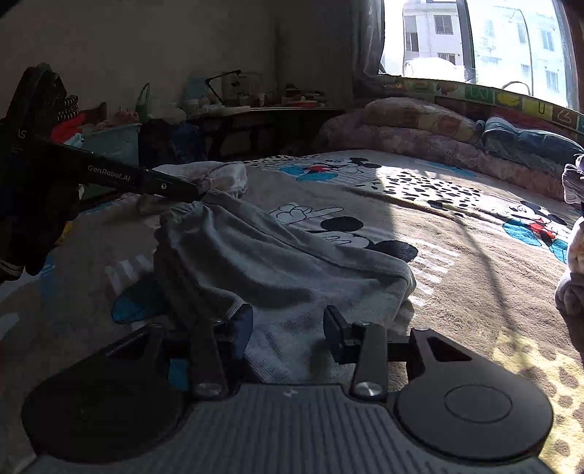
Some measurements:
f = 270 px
How far away does pixel (259, 257) sit from the point where this was shot?

8 in

Find a grey garment. Give the pixel, then the depth in inches. If it isn't there, say "absent".

(263, 263), 8 in

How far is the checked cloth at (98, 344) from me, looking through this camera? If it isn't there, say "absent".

absent

